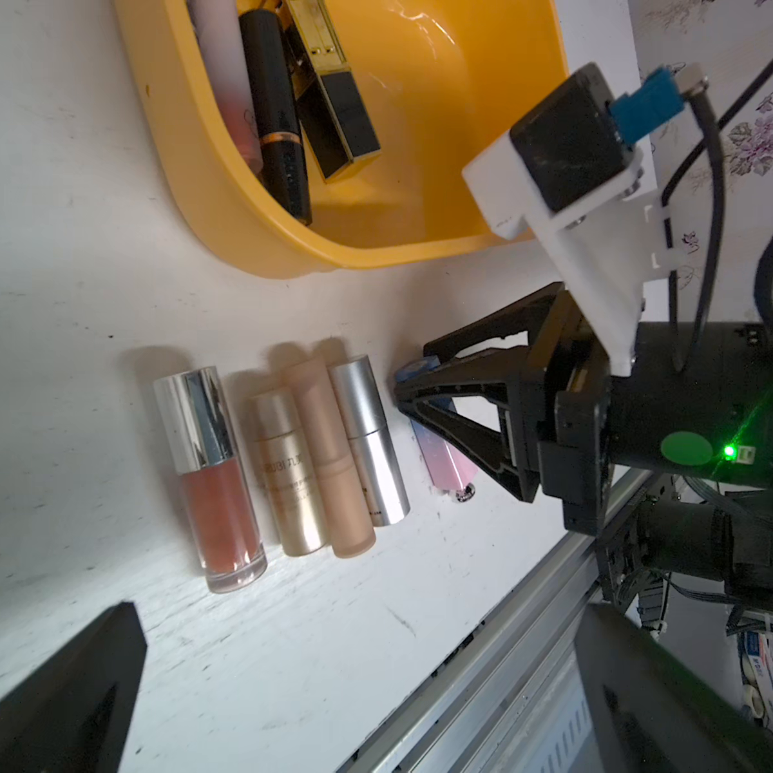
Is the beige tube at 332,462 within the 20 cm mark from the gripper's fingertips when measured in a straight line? yes
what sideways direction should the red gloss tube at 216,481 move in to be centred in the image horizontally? right
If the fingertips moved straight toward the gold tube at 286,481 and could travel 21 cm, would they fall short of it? no
